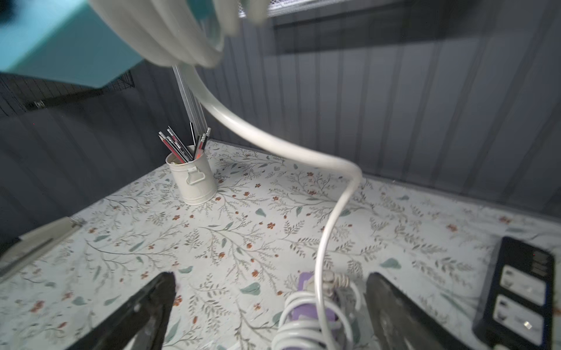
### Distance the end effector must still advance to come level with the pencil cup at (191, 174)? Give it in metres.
approximately 0.34 metres

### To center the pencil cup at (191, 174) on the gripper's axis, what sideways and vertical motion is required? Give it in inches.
7 inches to the left / 5 inches down

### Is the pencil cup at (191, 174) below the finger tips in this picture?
no

